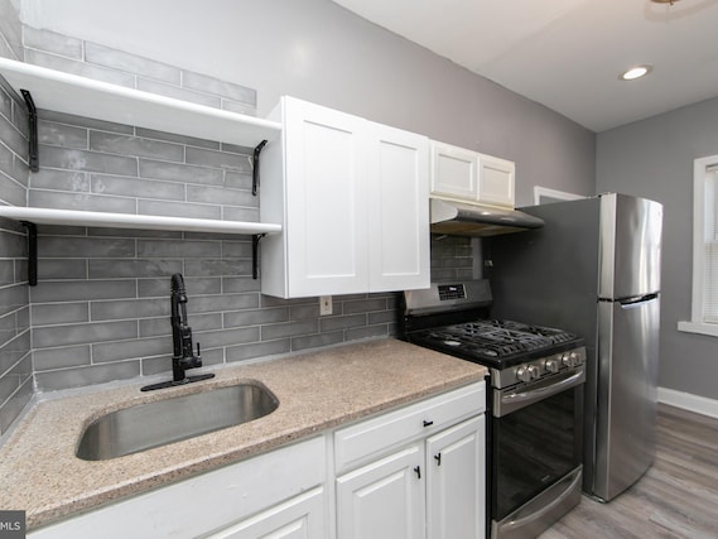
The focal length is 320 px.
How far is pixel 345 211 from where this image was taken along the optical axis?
1.40m

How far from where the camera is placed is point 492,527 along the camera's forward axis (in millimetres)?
1460

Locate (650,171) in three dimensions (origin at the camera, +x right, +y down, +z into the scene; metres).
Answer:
(2.77, -0.94, 3.21)

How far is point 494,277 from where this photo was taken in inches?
95.2

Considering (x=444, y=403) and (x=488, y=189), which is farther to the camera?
(x=488, y=189)

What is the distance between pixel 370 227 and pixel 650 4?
6.47 feet

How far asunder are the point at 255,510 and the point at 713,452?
3.20 m

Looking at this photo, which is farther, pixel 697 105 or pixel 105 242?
pixel 697 105

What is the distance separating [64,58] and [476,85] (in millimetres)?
2414

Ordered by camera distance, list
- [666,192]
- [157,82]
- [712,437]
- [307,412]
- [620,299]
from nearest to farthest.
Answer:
1. [307,412]
2. [157,82]
3. [620,299]
4. [712,437]
5. [666,192]

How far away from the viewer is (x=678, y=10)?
6.11 ft

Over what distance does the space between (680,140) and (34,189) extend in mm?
4535

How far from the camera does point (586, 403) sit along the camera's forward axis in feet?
6.34

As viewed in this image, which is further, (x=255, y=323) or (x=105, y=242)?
(x=255, y=323)

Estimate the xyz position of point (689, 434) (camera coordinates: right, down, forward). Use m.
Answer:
(2.54, 1.28, 2.61)

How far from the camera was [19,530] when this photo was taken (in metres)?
0.58

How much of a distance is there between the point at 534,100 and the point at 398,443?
2.99 metres

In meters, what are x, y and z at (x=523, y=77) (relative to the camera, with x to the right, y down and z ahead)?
(1.22, -1.44, 2.48)

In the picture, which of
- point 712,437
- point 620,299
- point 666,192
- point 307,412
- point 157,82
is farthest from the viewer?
point 666,192

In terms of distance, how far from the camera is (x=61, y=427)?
35.1 inches

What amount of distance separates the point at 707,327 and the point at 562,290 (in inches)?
76.8

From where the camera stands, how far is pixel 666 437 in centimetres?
259

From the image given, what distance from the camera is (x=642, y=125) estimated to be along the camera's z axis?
3244 millimetres
